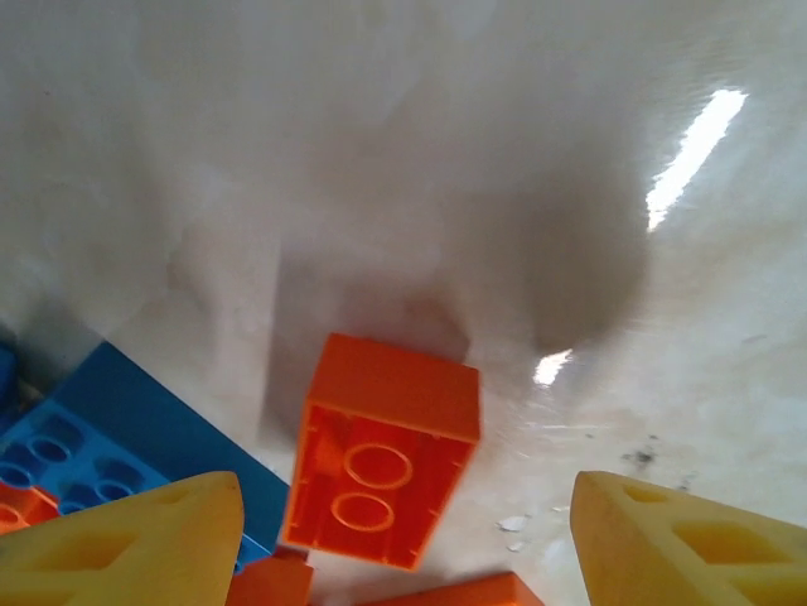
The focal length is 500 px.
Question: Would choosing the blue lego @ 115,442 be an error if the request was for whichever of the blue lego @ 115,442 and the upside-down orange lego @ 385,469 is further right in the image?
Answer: yes

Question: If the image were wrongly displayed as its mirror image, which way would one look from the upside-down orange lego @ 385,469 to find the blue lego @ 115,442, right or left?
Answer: right

